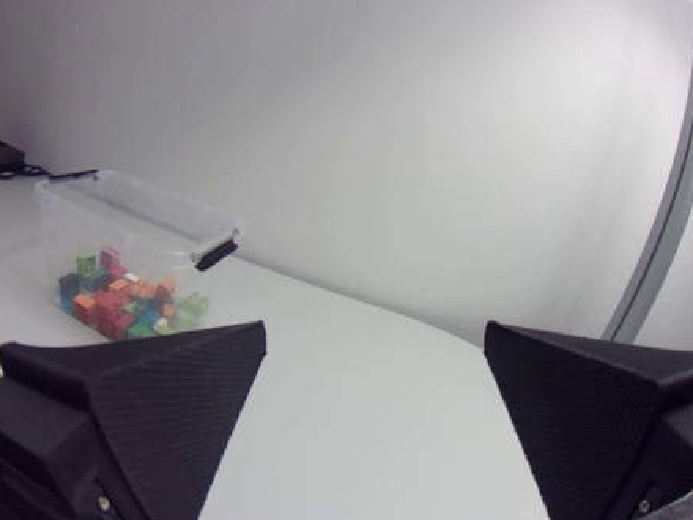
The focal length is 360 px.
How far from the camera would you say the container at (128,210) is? Close to 505 millimeters.
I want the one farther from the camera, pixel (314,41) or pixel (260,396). pixel (314,41)
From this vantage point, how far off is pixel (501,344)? Roughly 90 millimeters.
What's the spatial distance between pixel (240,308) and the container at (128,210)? Best guess: 259 millimeters.
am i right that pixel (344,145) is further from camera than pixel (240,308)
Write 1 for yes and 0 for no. 1
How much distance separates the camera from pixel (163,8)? It's 654 millimeters away.
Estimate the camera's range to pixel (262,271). About 782 millimeters from the camera.
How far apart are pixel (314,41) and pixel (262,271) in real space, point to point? It comes to 515 millimeters.
